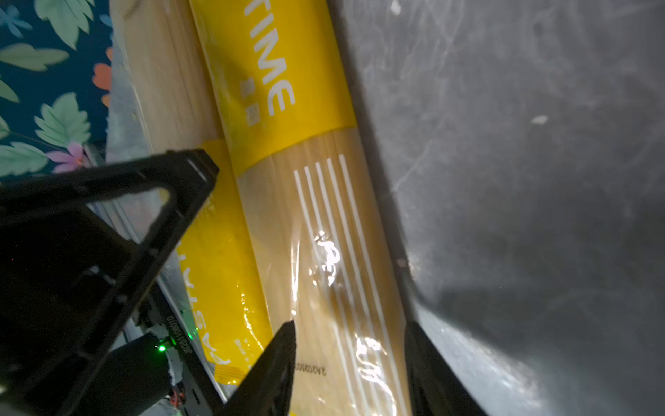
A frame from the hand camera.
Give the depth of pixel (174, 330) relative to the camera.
~24.4 cm.
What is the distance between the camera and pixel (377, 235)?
~10.3 cm.
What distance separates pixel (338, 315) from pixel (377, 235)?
~3.9 cm.
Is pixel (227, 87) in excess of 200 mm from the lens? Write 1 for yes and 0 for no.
0
